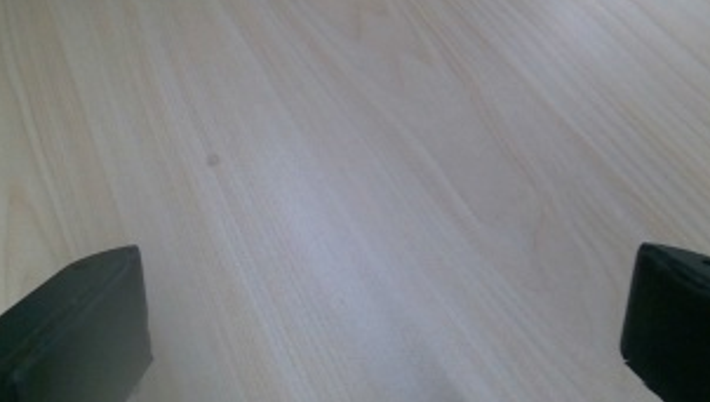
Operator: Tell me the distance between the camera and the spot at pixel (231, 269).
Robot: Estimated at 7.3 inches.
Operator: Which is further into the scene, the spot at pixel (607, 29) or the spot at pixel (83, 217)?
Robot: It's the spot at pixel (607, 29).
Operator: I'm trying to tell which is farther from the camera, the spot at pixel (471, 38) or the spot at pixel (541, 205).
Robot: the spot at pixel (471, 38)
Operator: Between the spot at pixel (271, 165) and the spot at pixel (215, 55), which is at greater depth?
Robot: I think the spot at pixel (215, 55).
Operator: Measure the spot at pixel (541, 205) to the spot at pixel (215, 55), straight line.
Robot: Looks like 6.4 inches.
